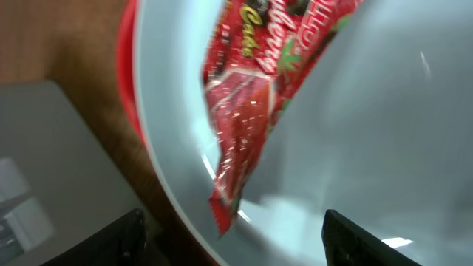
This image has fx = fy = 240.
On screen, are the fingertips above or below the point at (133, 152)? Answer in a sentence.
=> The fingertips appear below the point at (133, 152) in the image.
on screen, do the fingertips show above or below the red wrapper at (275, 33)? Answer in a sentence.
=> The fingertips appear below the red wrapper at (275, 33) in the picture.
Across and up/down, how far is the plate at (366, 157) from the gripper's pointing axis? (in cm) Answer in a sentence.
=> In the gripper's frame, pointing the fingers straight at the plate at (366, 157) calls for a shift of 5.4 cm to the right and 2.1 cm up.
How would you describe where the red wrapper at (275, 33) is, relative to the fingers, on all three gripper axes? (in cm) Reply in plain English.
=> 1.6 cm to the right, 6.7 cm up and 2.9 cm forward in the hand's frame.
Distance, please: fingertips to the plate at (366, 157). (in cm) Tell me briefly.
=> 6.0 cm from the fingertips.
